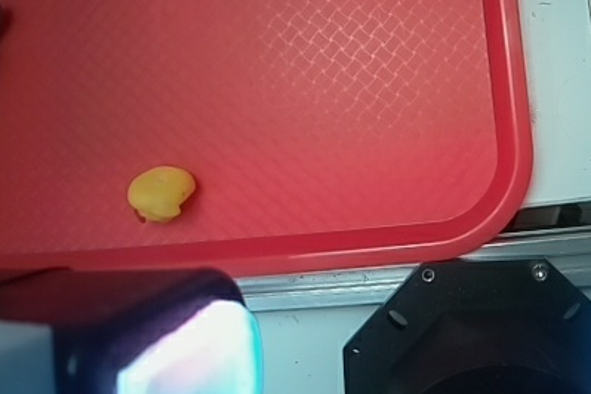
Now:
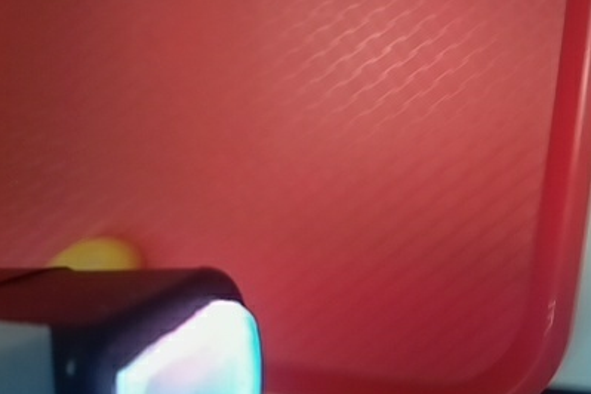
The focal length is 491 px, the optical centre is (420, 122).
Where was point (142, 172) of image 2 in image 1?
[181, 113]
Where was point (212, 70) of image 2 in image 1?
[218, 25]
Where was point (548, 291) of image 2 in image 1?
[508, 126]
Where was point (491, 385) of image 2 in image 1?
[482, 212]
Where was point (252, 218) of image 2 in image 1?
[272, 128]
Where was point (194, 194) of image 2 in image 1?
[224, 120]
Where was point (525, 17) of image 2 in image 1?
out of view
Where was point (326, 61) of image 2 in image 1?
out of view
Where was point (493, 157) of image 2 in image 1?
[445, 40]
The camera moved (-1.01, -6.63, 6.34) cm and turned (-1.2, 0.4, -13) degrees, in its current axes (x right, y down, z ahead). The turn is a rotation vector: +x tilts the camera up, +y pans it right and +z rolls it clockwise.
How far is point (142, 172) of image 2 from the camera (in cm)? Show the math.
Same point in image 1: (181, 113)
Lens distortion: too large to triangulate
Depth ~ 22.2 cm
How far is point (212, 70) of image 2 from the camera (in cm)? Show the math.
Same point in image 1: (218, 25)
Lens distortion: small
Without the rotation = (218, 25) rotated by (1.2, -0.4, 13) degrees = (241, -30)
Parallax in y = -30 - 70 = -100 px
Pixels from centre = -30 - 122 = -152 px
Depth = (focal length * move down - pixels from centre * move ahead) / parallax = (491 * (-6.63) - (-152) * 6.34) / (-100) = (-3255.33 - (-963.68)) / (-100) = -2291.65 / (-100) = 22.9 cm
